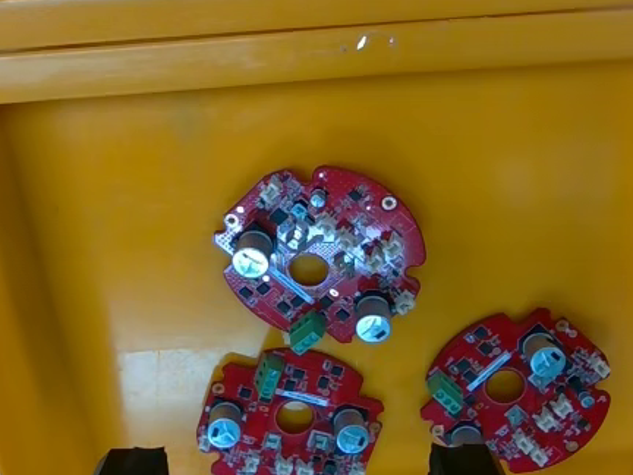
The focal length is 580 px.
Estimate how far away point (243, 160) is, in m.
0.252
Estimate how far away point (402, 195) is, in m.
0.259
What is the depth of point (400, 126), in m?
0.248
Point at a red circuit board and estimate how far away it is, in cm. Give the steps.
Location: (557, 420)
Opposite edges: (440, 353), (603, 421)
Apparent span = sqrt((603 - 440)**2 + (421 - 353)**2) = 177 px
Physical span ~ 9.1 cm
Depth = focal length * physical span / apparent span = 580 * 9.1 / 177 = 29.8 cm
